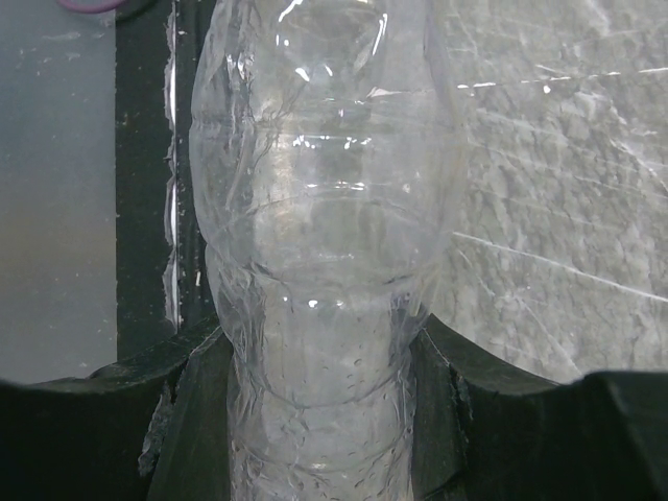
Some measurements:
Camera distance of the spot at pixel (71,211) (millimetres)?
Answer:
Somewhere near 357 millimetres.
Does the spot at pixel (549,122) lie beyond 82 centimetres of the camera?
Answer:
no
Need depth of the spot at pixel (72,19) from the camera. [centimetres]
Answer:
Maybe 37.8 centimetres.
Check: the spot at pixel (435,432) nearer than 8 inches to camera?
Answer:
yes
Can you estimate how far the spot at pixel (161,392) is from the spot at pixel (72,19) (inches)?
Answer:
17.5 inches
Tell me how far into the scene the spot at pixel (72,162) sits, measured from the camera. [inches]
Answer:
Around 14.3 inches.
